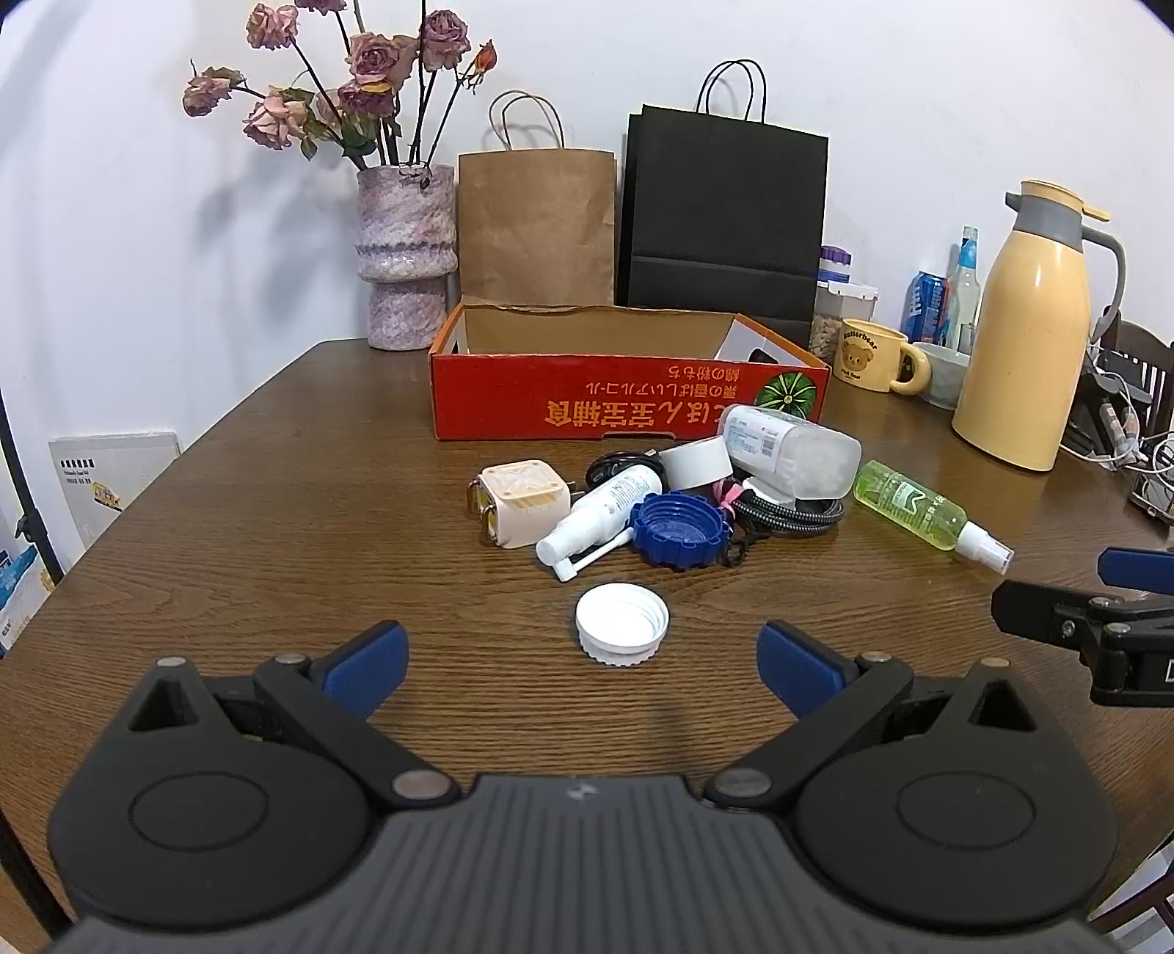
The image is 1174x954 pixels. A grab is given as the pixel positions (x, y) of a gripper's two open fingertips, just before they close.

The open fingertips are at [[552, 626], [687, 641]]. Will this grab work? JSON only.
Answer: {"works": true}

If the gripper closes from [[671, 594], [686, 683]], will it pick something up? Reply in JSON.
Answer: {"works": false, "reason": "slips"}

